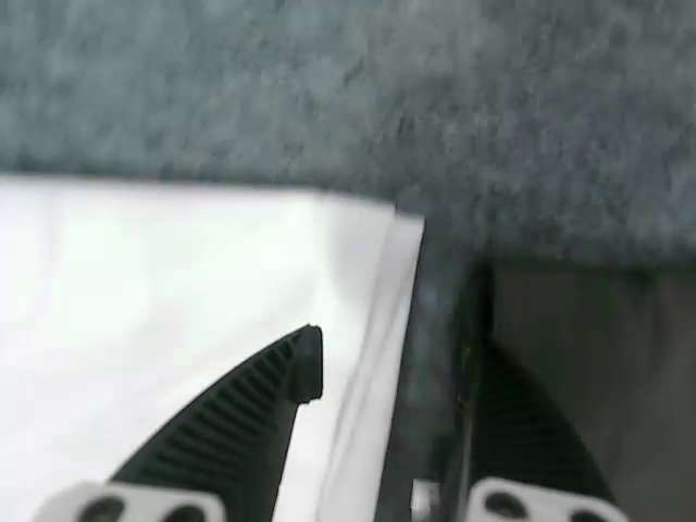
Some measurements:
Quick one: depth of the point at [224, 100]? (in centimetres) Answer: 13.9
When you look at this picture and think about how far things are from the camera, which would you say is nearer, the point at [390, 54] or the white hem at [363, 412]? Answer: point at [390, 54]
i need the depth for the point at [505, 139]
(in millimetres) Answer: 145
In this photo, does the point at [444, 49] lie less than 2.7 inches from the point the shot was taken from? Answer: no
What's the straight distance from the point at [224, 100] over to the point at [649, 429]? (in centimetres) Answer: 16.3
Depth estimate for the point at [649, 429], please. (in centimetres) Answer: 15.5
